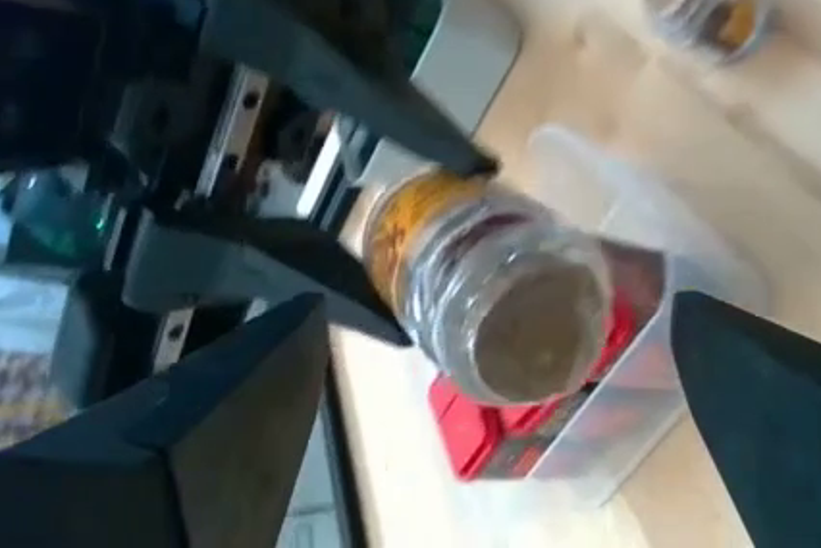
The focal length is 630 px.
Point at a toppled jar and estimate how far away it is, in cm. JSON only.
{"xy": [488, 274], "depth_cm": 11.1}
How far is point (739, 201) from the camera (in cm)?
32.4
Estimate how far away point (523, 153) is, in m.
0.500
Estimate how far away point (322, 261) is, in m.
0.176
